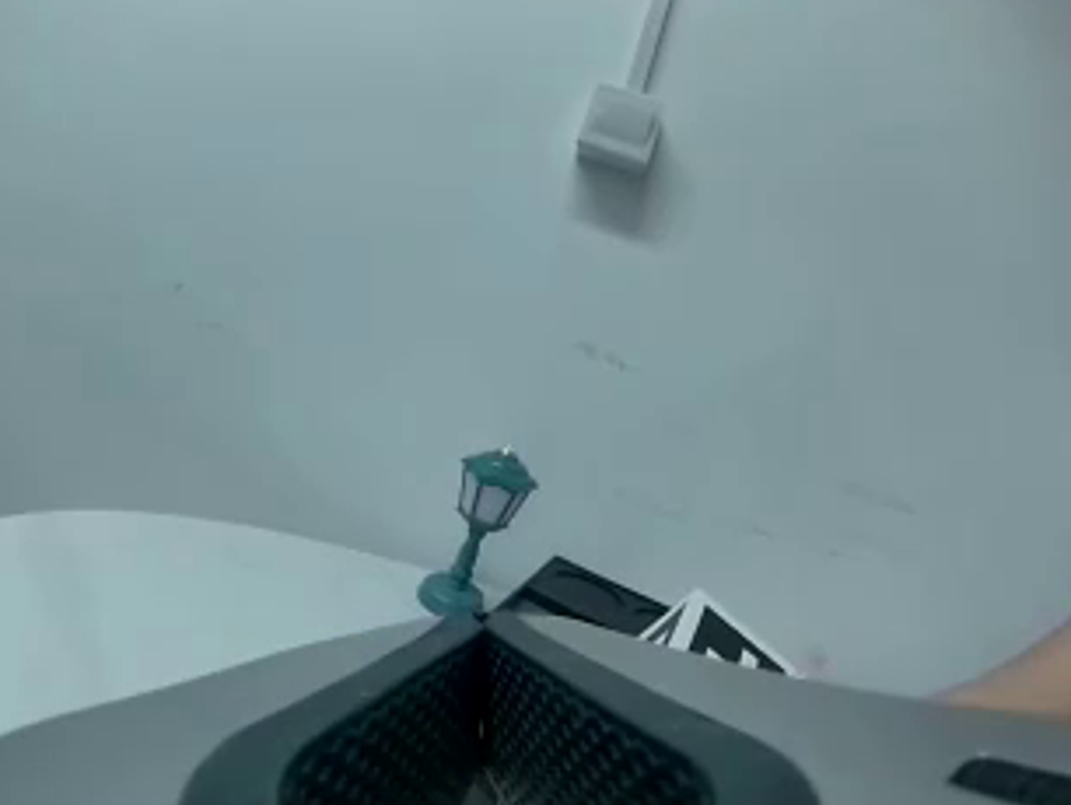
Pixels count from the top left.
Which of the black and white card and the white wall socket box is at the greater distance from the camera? white wall socket box
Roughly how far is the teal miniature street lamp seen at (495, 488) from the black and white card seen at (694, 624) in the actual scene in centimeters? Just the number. 32.0
